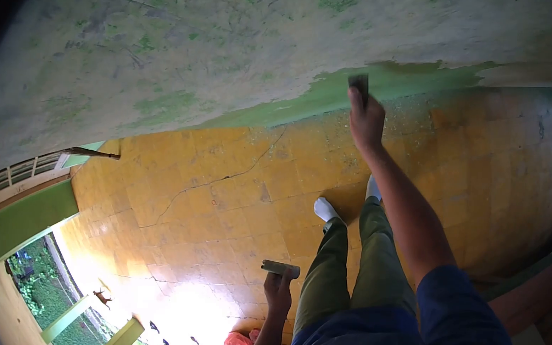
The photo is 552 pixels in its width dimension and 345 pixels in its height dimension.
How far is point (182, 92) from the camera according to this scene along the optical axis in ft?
0.885

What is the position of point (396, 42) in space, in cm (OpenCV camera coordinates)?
(16.8, -19.6, 24.1)

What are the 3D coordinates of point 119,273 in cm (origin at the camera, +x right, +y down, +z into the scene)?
(-210.1, 123.4, 206.1)

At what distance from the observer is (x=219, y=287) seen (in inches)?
62.02

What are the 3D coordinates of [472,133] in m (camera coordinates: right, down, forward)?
(1.065, -0.249, 0.818)

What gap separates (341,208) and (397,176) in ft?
2.799

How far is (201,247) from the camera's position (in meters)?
1.507

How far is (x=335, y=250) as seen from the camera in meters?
0.907

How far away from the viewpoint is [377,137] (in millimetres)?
372

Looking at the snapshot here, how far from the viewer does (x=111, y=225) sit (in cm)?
188.6

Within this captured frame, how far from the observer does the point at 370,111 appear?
14.19 inches

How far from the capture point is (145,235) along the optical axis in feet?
5.548

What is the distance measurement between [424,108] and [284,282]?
3.492 feet

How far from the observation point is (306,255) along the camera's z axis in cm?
129.6
